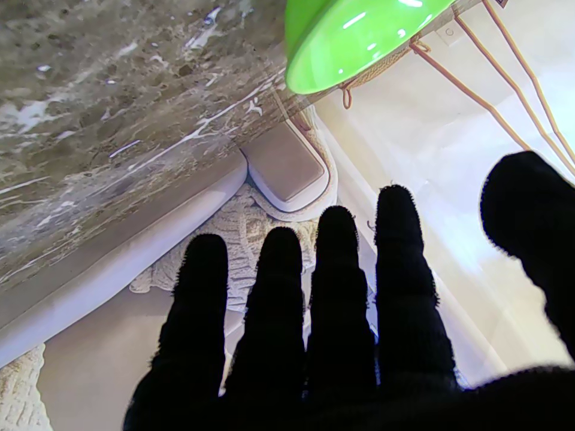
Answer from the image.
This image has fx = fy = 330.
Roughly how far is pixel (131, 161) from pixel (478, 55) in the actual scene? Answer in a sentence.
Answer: distance from pixel (131, 161) to pixel (478, 55) is roughly 23.0 inches
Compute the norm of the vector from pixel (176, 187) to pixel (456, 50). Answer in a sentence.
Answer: The distance of pixel (176, 187) from pixel (456, 50) is about 20.6 inches.
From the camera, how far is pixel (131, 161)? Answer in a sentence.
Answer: The distance from the camera to pixel (131, 161) is 12.3 inches.
